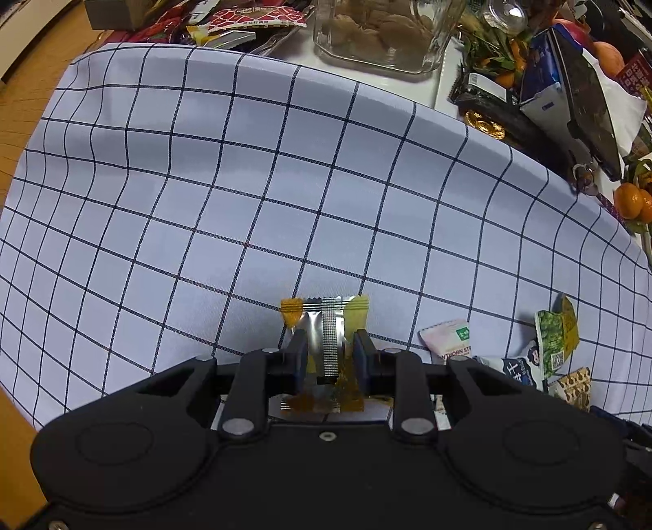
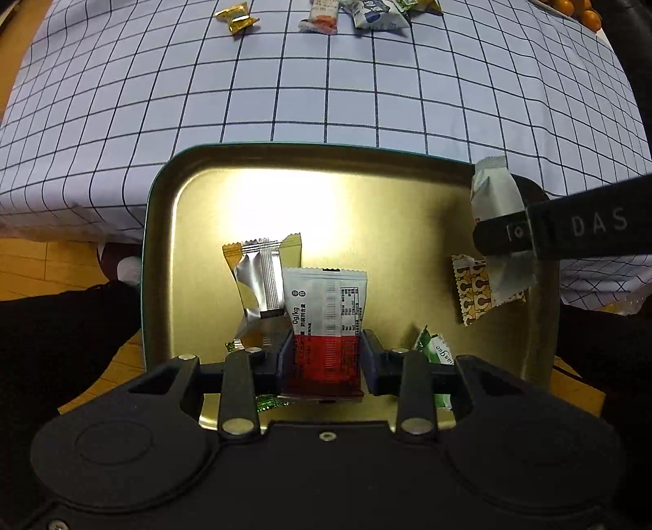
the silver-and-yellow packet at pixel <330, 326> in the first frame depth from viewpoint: 17 cm
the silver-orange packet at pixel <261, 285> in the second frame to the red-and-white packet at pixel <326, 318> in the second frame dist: 6 cm
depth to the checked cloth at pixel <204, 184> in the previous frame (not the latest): 21 cm
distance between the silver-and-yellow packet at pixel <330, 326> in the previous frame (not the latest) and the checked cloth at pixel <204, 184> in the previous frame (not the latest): 14 cm
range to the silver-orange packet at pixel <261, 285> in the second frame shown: 19 cm
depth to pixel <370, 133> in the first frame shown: 19 cm
